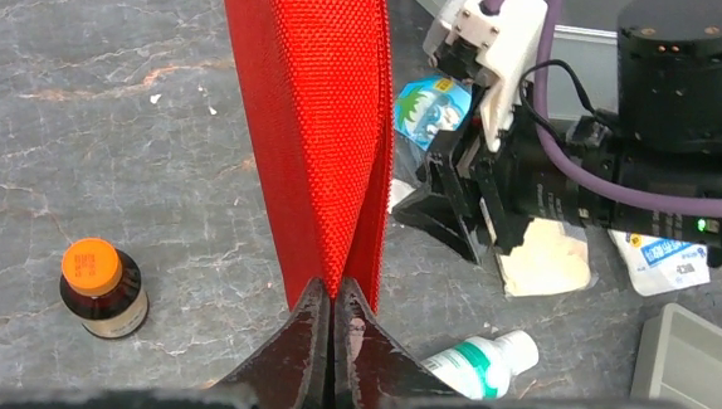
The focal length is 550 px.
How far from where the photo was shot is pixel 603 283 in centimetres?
48.1

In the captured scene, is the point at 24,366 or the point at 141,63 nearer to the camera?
the point at 24,366

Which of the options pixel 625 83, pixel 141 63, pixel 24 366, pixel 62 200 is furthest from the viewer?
pixel 141 63

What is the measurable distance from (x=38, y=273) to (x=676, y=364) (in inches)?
19.96

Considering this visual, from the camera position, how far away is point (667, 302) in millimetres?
491

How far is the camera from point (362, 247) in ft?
0.44

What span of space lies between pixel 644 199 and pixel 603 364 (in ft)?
0.80

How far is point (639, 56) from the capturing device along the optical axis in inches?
8.93

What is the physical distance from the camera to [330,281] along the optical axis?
4.93 inches

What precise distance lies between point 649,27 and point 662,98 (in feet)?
0.10

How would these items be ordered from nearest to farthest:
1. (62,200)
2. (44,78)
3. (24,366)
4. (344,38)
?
(344,38)
(24,366)
(62,200)
(44,78)

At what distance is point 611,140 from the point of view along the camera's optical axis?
0.925 ft

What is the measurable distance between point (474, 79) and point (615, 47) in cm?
24.6

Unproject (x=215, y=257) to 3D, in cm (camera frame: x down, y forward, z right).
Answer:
(4.0, 40.1, -10.9)

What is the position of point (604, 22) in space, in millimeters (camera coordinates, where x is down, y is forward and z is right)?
(-167, 510, 222)

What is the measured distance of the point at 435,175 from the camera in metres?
0.31

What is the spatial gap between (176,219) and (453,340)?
231 mm

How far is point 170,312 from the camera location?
0.38m

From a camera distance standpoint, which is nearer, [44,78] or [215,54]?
[44,78]

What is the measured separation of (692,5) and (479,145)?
0.11 m

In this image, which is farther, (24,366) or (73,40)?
(73,40)

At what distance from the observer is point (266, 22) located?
0.13m

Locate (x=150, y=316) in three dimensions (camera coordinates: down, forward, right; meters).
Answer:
(0.078, 0.371, -0.147)
